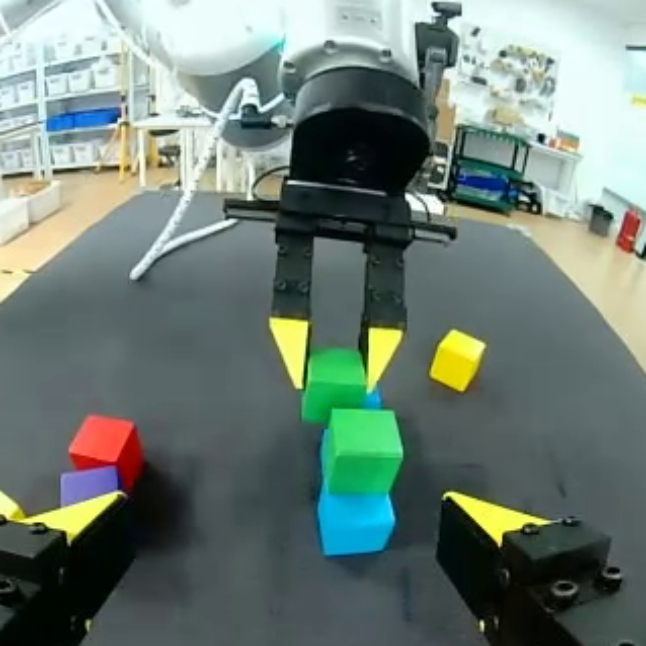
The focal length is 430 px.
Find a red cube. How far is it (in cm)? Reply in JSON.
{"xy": [106, 440], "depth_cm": 20.6}
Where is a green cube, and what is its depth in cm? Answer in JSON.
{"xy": [361, 440], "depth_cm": 18.4}
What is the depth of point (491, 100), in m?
3.619
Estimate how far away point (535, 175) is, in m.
3.952
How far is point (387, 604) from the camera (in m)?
0.175
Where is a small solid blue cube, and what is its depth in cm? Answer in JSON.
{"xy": [357, 525], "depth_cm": 18.1}
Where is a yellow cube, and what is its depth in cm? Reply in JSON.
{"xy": [456, 363], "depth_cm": 30.2}
